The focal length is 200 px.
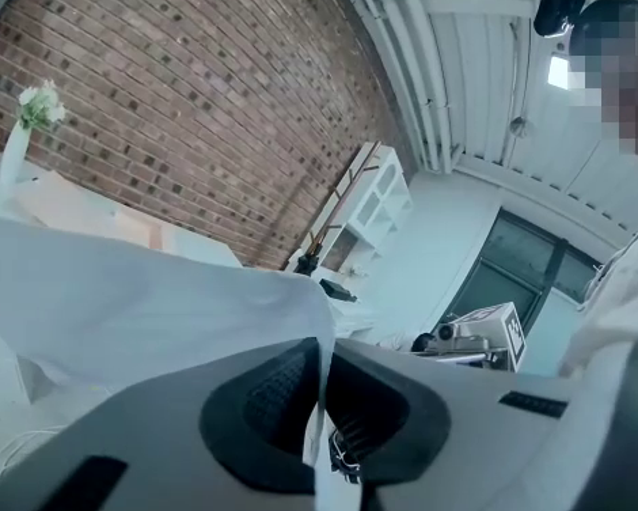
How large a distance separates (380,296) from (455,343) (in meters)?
2.127

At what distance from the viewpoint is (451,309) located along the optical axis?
2.082 metres

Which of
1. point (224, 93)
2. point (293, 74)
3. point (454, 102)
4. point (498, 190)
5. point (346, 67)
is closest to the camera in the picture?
point (224, 93)

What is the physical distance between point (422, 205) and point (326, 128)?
1602 millimetres

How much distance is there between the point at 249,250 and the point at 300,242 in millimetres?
452

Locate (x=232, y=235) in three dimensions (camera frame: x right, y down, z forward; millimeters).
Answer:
(-529, -117, 1198)

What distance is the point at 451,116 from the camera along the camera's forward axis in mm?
1676

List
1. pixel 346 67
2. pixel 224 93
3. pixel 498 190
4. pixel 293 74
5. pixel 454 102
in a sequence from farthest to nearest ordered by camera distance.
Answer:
pixel 498 190, pixel 454 102, pixel 346 67, pixel 293 74, pixel 224 93

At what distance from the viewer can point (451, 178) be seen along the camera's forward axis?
218.7 centimetres

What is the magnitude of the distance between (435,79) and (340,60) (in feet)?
2.411

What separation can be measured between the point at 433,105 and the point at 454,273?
1.690 m

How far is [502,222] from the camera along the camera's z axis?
202.0 cm

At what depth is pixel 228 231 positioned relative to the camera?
3.825 feet

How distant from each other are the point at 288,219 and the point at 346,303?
757mm

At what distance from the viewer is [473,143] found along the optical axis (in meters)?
1.874

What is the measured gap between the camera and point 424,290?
6.777 ft

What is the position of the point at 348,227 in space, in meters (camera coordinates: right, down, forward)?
(0.216, -0.205, 1.489)

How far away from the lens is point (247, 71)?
75.0 centimetres

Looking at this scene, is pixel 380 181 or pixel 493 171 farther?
pixel 493 171

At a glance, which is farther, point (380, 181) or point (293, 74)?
point (380, 181)

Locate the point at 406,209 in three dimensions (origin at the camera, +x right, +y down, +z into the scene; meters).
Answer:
(0.945, -0.481, 2.069)

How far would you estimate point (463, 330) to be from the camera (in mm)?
200

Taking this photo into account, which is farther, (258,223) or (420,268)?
(420,268)
